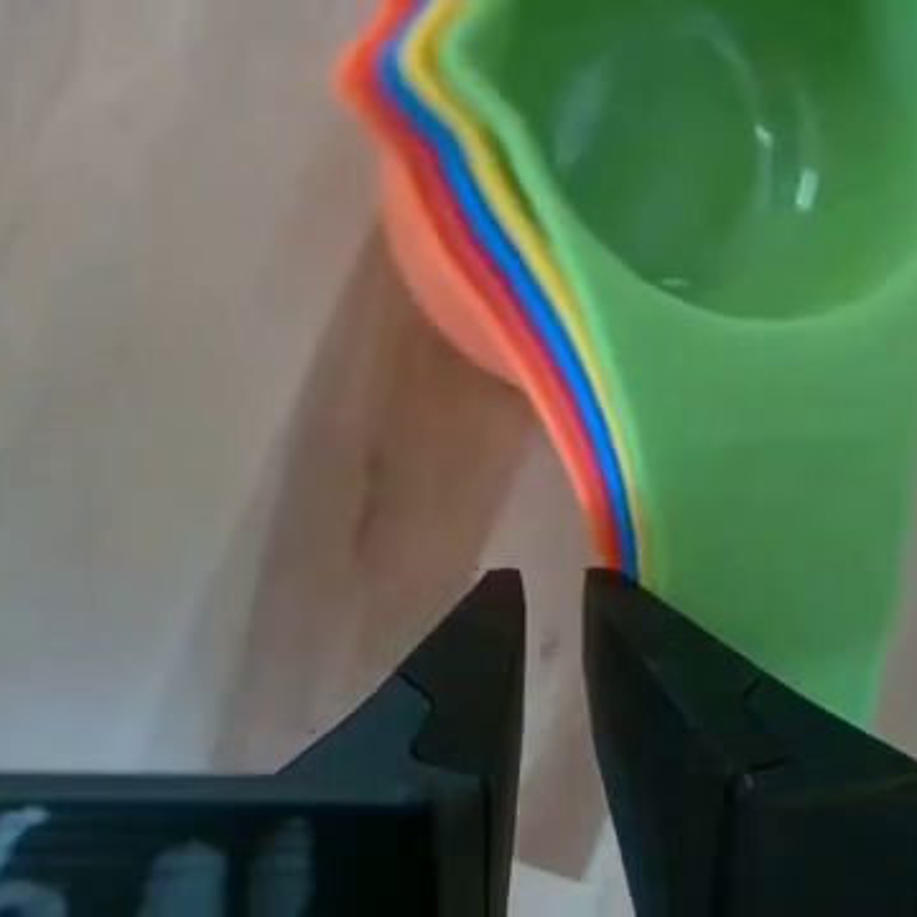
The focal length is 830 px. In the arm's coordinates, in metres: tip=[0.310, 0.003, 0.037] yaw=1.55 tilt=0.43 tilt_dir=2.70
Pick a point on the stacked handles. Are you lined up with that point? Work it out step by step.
Stacked handles: at (612, 520)
Spot straight below the gripper: (491, 576)
Gap right in the image ≈ 0.005 m
Gap up in the image ≈ 0.012 m
Image right, in the arm's axes = (cos(yaw), sin(yaw)) = (cos(1.55), sin(1.55)) = (0.021, 1.000)
Image up, in the arm's axes = (-sin(yaw), cos(yaw)) = (-1.000, 0.021)
Move = gap right * image right + gap up * image up = 0.005 * (0.021, 1.000) + 0.012 * (-1.000, 0.021) = (-0.012, 0.005) m
Target = tip + move = (0.310, 0.003) + (-0.012, 0.005) = (0.298, 0.008) m
Distance to move = sqrt((-0.012)^2 + 0.005^2) = 0.013 m
Lined up (within 0.02 m)? 0.013 < 0.02, so yes
